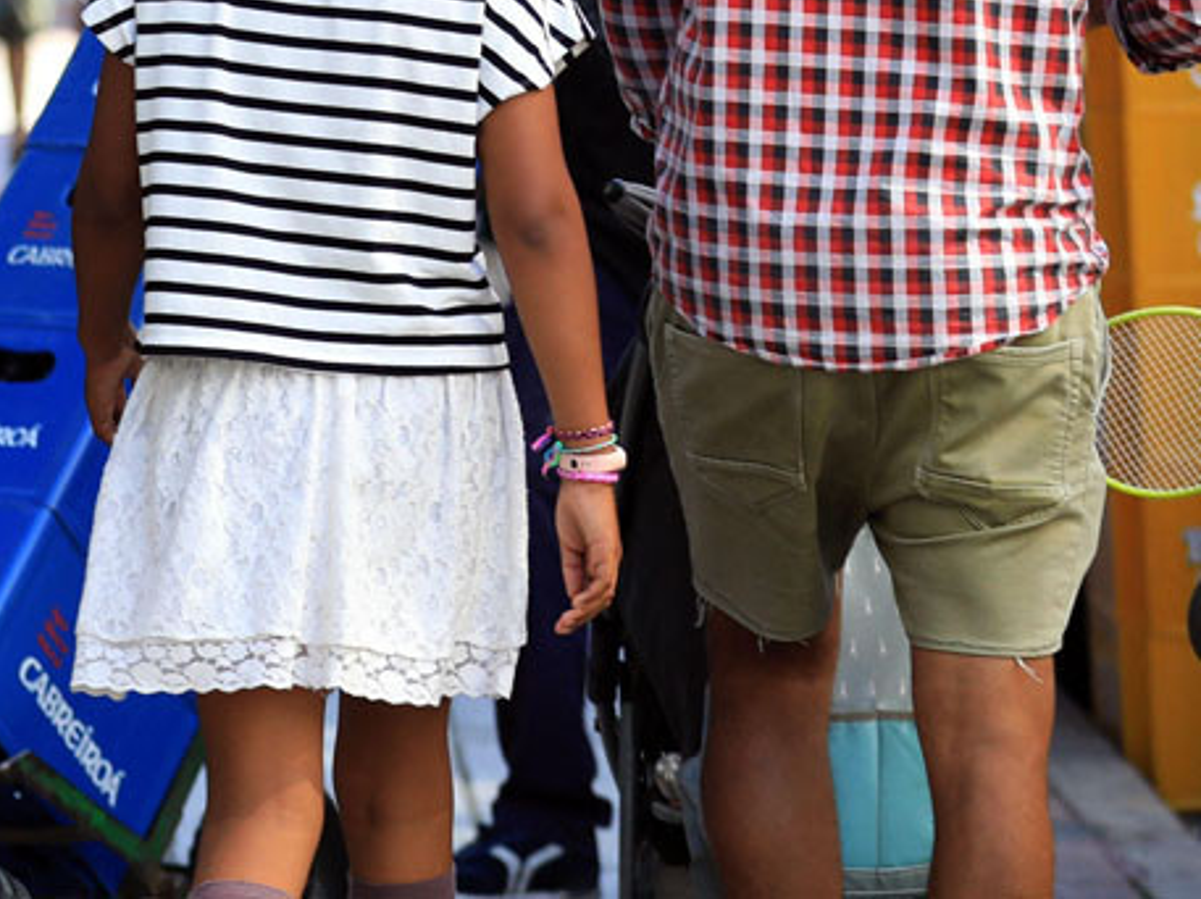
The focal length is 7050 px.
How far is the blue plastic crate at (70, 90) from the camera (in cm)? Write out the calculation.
Edge pixels: (91, 34), (31, 150)
Actual span ≈ 17.8 cm
Span in pixels = √((91 - 31)² + (150 - 34)²) = 131 px
Distance = focal length × actual span / span in pixels = 7050 × 17.8 / 131 = 957.9 cm
